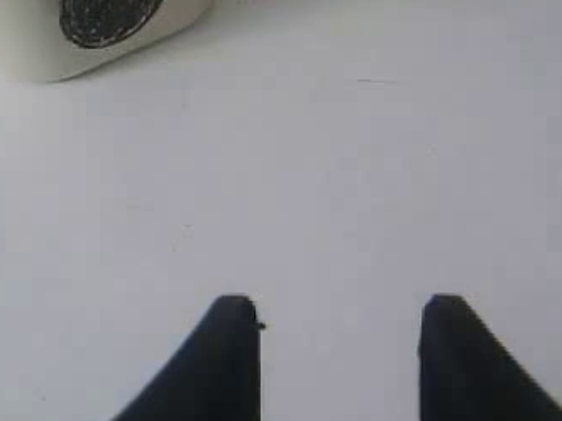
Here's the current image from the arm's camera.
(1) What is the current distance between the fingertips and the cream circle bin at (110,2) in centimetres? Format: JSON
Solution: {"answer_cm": 40.3}
